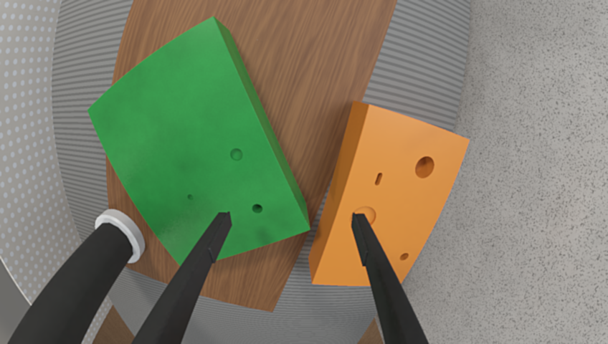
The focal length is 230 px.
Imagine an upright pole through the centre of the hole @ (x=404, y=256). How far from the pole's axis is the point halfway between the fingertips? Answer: 0.170 m
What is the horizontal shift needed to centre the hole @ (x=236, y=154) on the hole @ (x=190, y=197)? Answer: 0.064 m
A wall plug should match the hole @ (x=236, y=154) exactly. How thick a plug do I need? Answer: 0.011 m
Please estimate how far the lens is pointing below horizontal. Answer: 68°
